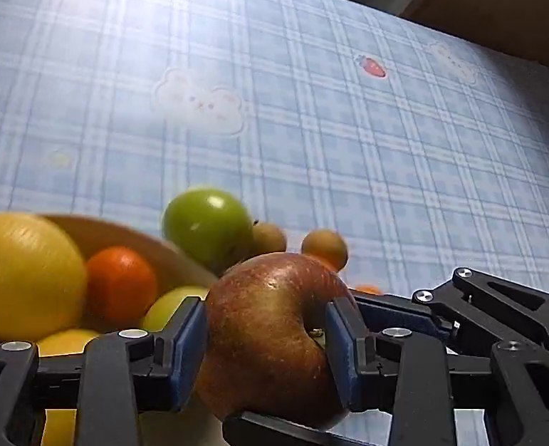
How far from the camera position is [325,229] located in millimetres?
353

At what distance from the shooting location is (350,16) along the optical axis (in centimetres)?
51.0

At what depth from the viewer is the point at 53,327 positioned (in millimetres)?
207

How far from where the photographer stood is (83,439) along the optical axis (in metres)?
0.068

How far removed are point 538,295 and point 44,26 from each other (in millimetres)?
347

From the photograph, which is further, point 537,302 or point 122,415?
point 537,302

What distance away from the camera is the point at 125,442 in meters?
0.068

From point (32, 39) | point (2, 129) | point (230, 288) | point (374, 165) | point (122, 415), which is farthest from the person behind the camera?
point (374, 165)

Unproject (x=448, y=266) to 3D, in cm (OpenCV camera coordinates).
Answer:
(13.0, 3.4, 38.4)

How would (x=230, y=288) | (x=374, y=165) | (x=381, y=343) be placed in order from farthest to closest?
(x=374, y=165)
(x=230, y=288)
(x=381, y=343)

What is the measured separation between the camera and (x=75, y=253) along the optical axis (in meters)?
0.219

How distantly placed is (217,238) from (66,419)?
0.416 ft

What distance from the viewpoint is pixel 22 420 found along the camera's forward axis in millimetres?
77

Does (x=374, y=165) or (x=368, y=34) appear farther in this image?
(x=368, y=34)

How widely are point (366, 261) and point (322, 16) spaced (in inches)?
10.17

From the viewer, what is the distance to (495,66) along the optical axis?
60.2 centimetres

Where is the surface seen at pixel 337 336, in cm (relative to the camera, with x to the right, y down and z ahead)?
(1.6, 3.0, 13.6)

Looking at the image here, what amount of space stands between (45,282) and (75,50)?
0.654 feet

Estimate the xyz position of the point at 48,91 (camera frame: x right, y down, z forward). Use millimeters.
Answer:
(-144, -82, 309)

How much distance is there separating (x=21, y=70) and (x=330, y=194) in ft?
0.739

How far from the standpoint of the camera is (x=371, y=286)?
0.345 meters

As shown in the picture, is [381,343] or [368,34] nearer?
[381,343]

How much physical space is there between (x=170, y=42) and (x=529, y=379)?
35.7 centimetres
